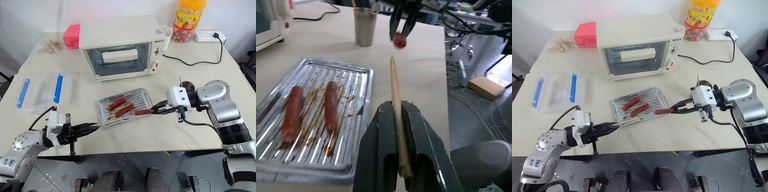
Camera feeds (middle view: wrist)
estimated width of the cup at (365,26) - 5 cm
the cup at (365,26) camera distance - 39 cm
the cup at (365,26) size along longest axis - 10 cm
